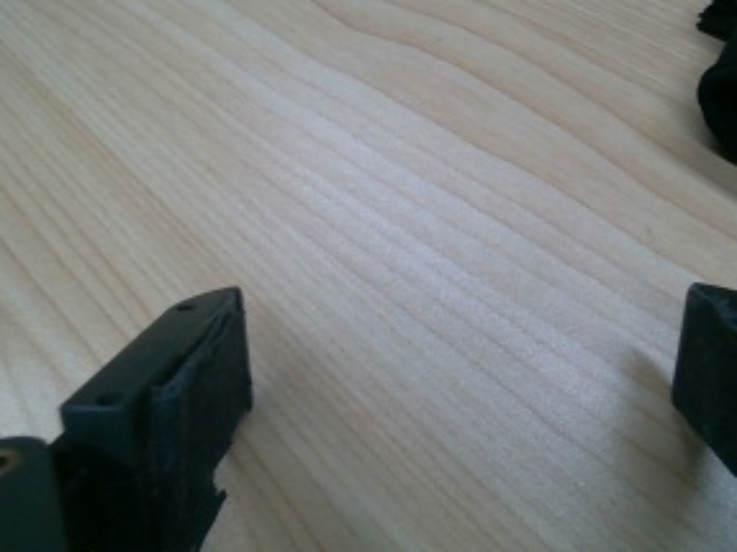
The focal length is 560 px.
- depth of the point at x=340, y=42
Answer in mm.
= 150
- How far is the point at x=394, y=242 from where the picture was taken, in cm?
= 11.9
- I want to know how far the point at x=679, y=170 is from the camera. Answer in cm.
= 12.3
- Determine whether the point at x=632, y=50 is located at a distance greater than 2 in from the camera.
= Yes.
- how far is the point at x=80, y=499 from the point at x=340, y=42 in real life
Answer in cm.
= 12.7
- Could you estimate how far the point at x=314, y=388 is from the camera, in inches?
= 4.1
